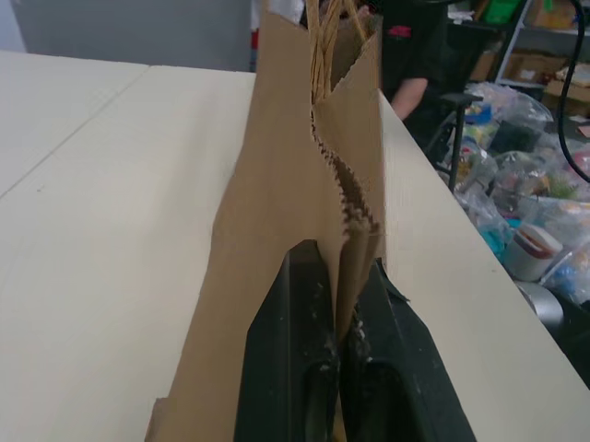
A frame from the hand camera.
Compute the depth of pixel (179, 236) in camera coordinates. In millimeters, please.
About 254mm

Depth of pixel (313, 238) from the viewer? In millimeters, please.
About 88mm

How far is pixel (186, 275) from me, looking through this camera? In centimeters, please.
About 22.6cm

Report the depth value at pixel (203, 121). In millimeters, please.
About 418mm

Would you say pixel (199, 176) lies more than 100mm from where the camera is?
Yes

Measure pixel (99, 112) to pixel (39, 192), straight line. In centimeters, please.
About 16.7cm

